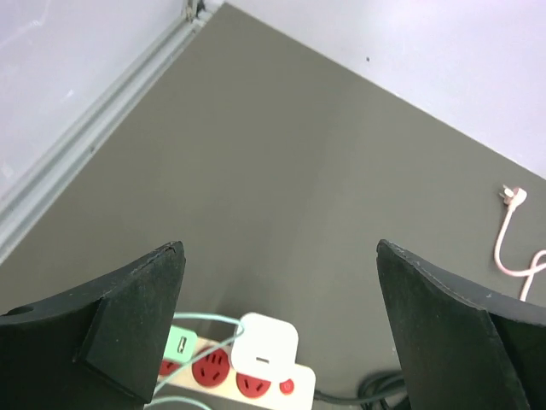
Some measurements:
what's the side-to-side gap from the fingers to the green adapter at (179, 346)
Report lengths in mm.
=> left by 84 millimetres
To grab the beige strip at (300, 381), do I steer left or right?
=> right
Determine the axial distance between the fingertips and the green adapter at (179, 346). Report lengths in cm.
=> around 0.8 centimetres
